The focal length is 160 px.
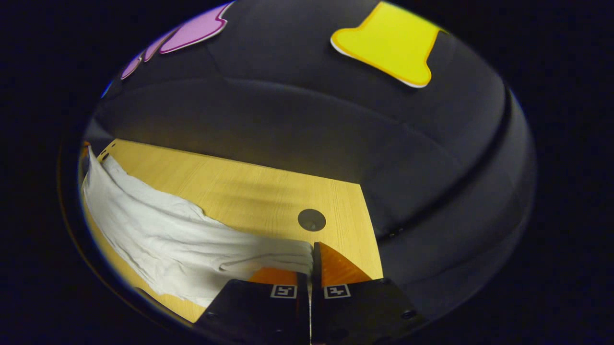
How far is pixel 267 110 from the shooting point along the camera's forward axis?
0.21 m

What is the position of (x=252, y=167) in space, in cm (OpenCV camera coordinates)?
(-13.3, -2.5, 35.1)

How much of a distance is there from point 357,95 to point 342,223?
0.27 metres

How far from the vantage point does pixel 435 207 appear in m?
0.34

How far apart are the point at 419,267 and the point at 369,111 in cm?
55.8

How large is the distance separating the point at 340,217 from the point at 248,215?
0.623 feet

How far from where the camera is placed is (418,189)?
1.194 feet

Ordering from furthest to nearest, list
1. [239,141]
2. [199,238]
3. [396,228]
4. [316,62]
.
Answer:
1. [396,228]
2. [239,141]
3. [199,238]
4. [316,62]

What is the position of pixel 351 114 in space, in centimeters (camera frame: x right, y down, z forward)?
(6.8, -10.8, 21.3)

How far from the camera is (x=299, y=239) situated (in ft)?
0.82

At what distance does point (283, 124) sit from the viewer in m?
0.24

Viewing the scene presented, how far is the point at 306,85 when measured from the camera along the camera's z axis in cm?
17.7

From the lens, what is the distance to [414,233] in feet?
1.25

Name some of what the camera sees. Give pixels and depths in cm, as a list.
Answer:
- table [240, 187]: 29.8 cm
- booth wall [312, 124]: 23.4 cm

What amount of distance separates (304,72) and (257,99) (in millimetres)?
83

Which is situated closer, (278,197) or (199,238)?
(199,238)

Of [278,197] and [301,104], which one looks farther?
[278,197]

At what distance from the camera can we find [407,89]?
0.16m
